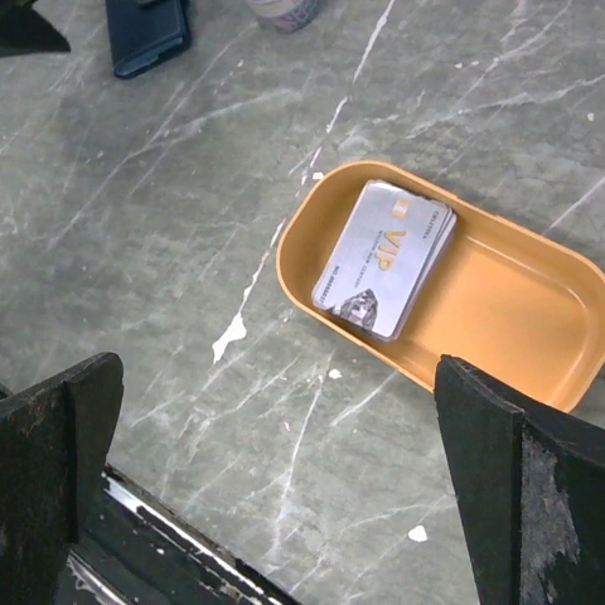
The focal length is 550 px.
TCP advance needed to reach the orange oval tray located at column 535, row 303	5 inches
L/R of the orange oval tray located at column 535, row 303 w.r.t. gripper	Right
